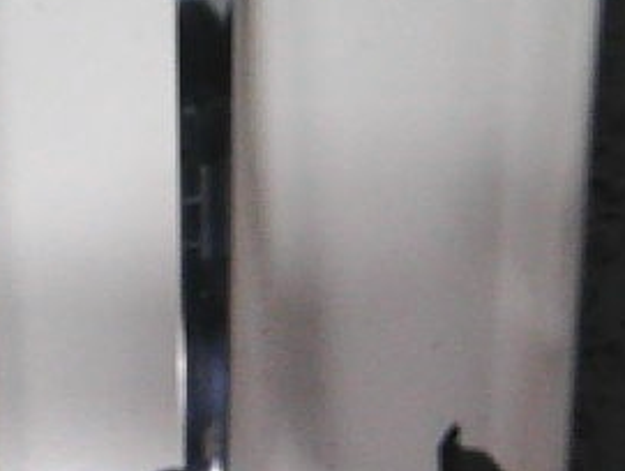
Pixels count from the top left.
Input: distance from camera to point (x=390, y=109)?
Output: It's roughly 14.8 centimeters from the lens.
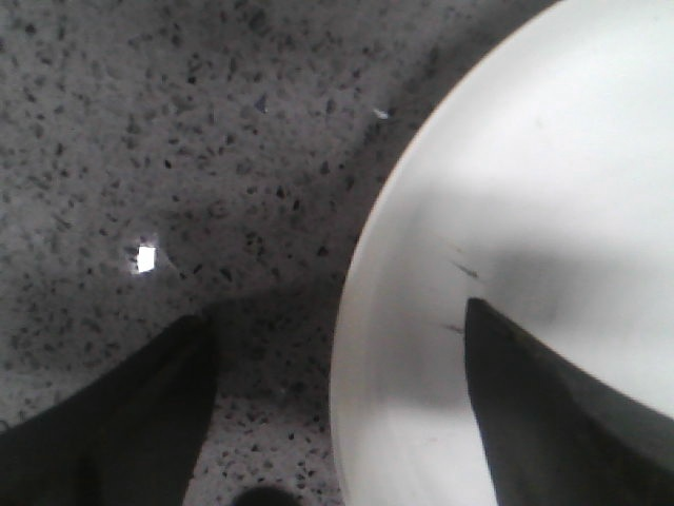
Input: distance from camera to point (x=463, y=213)?
Output: It's roughly 12.4 centimeters from the lens.
